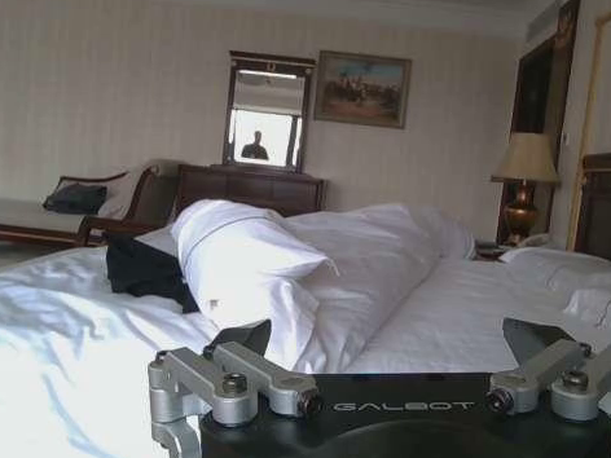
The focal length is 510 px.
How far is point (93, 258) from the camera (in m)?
1.471
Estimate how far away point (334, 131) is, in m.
4.451
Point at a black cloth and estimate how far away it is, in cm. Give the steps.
Location: (78, 198)
Edges: (49, 196), (104, 200)
Size in pixels = sqrt((104 - 49)^2 + (200 - 196)^2) = 55 px
True size: about 41.3 cm
Distance = focal length * true size / size in pixels = 510 * 41.3 / 55 = 383.0 cm
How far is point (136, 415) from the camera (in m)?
0.862
